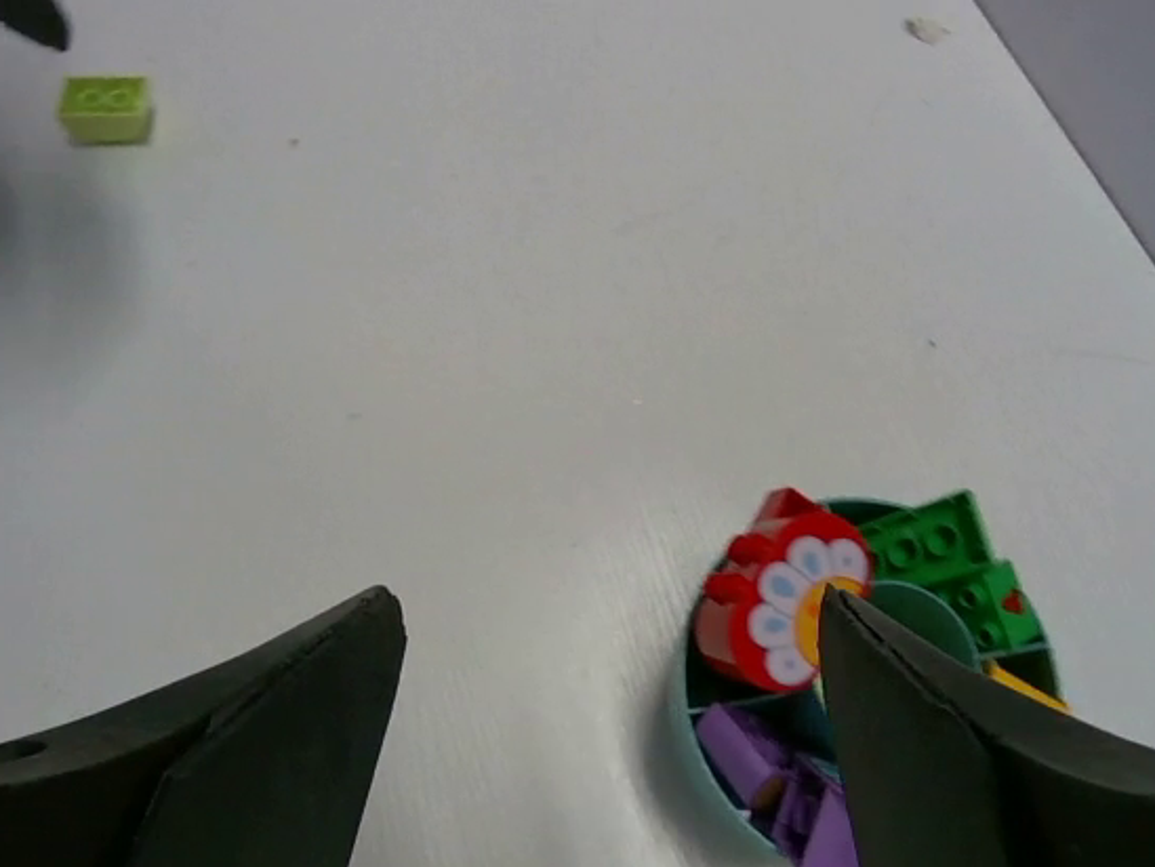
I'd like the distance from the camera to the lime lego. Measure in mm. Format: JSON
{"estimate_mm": 488}

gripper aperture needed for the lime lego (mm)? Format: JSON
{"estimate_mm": 54}

